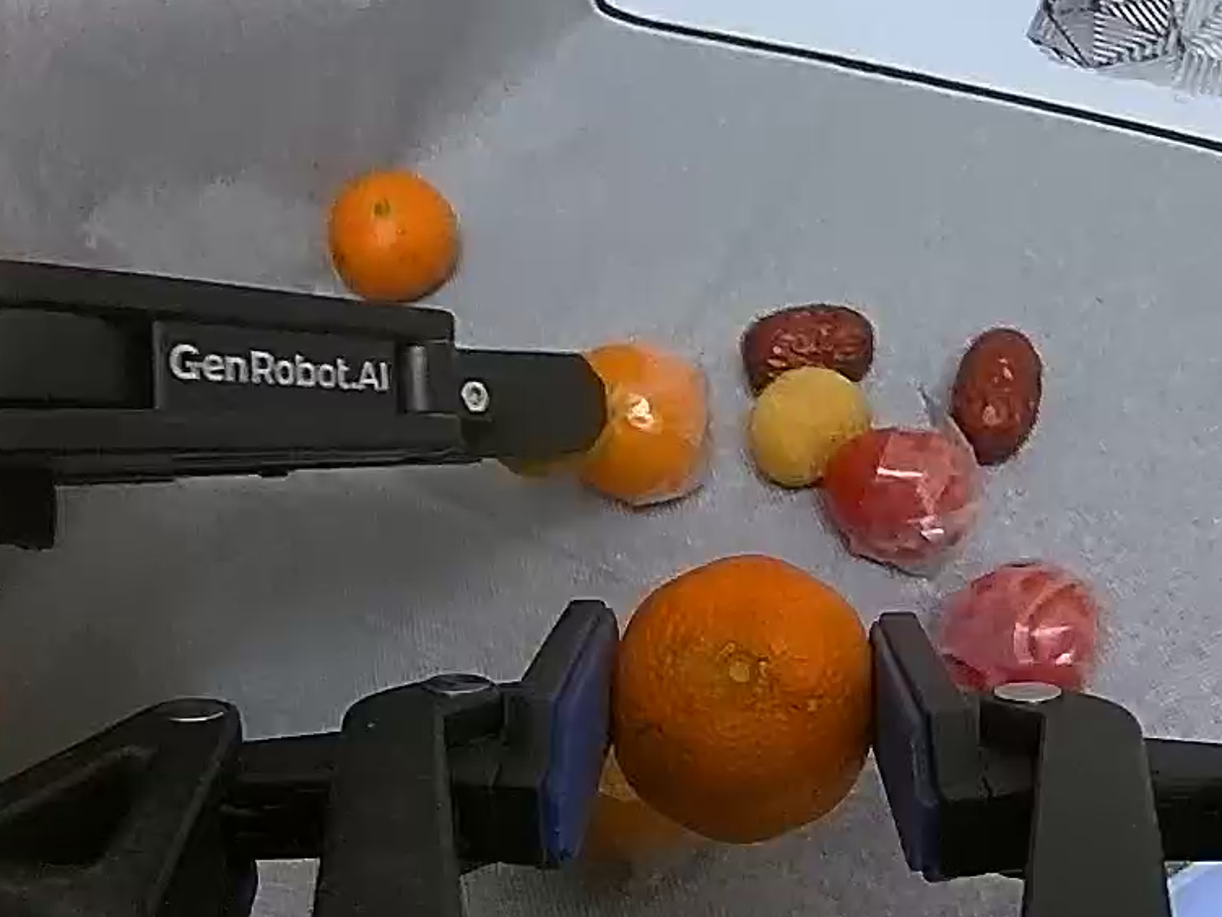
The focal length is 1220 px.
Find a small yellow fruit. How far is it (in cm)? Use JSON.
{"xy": [814, 410], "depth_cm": 27.4}
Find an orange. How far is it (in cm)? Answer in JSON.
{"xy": [741, 688], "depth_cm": 12.3}
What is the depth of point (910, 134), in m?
0.375
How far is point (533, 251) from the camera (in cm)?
35.5
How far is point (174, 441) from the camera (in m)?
0.123
